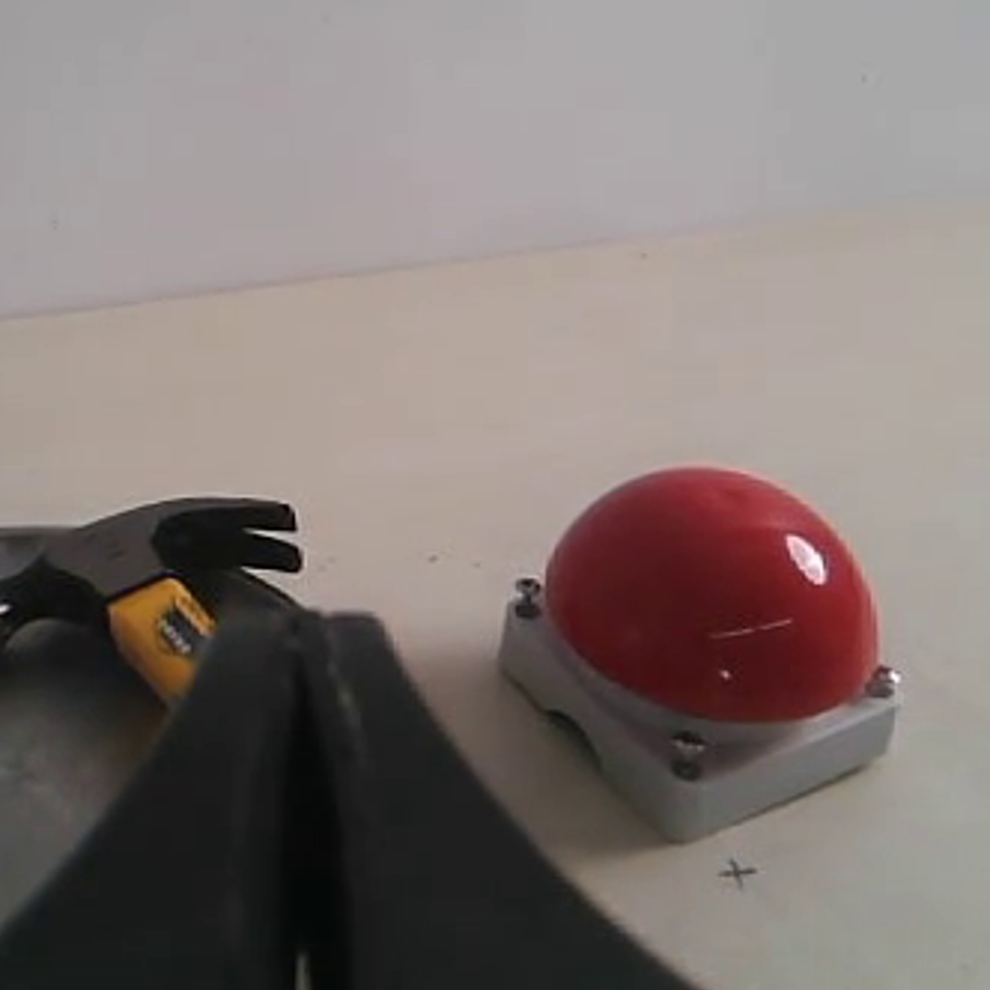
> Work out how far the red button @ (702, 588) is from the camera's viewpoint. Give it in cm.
39 centimeters
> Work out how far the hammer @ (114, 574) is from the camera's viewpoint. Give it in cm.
44 centimeters
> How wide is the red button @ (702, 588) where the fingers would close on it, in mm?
84 millimeters
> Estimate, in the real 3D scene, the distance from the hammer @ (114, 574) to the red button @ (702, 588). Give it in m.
0.17 meters
